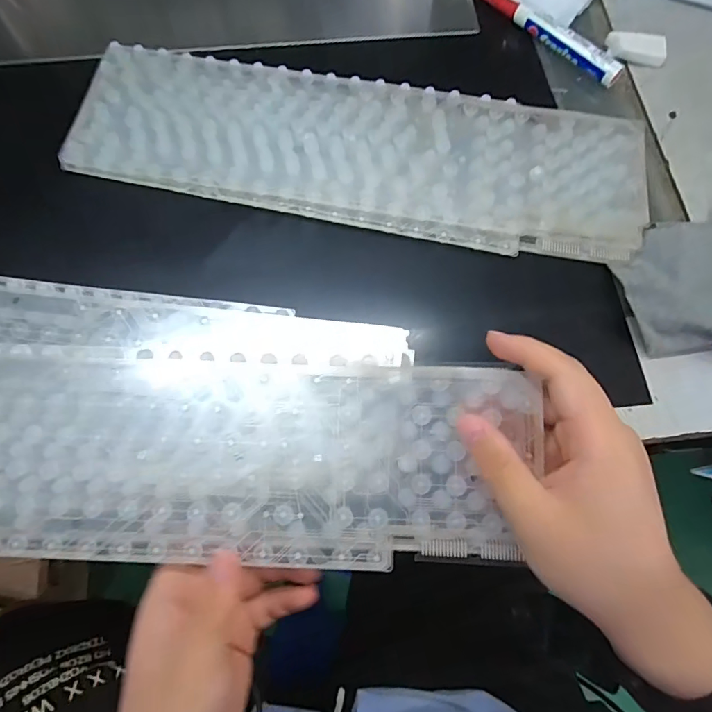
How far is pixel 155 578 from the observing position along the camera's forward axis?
24.8 cm

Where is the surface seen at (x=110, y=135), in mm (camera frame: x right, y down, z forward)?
(-180, -162, 332)

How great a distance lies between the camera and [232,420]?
0.865 feet

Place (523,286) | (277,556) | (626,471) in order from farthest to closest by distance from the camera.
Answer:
(523,286)
(277,556)
(626,471)

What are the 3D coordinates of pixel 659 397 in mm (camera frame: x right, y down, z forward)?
(190, 26, 283)

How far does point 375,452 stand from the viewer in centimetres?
25.9

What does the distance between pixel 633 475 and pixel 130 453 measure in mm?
260

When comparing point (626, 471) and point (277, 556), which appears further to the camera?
point (277, 556)

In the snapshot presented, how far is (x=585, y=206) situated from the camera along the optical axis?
31.1 centimetres

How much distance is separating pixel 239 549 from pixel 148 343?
0.136m

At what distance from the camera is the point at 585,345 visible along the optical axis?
300 millimetres

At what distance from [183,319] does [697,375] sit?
330 mm

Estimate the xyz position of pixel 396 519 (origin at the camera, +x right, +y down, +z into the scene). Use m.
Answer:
(0.022, 0.090, 0.249)

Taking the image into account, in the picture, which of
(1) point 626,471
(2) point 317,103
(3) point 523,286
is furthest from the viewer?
(2) point 317,103

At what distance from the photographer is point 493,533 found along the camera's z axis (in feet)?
0.802

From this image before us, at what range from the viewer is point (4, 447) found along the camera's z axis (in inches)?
10.28

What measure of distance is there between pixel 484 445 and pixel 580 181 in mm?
214

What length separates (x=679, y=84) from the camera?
14.38 inches

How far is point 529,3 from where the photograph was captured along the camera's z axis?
370mm

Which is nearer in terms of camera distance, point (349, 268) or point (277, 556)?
point (277, 556)

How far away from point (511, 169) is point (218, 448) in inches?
10.76

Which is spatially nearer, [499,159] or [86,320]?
[86,320]

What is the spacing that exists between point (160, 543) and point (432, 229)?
255 mm
